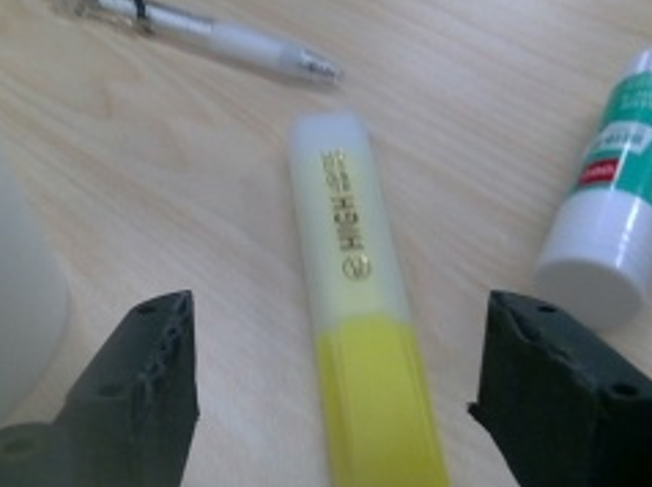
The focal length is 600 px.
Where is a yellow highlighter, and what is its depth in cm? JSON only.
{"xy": [390, 471], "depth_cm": 12.1}
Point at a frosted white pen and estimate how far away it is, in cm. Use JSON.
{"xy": [228, 39], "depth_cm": 22.1}
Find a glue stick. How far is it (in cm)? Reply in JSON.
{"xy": [604, 244], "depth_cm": 13.8}
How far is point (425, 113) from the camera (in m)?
0.205
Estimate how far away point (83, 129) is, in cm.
20.9
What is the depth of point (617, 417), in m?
0.070
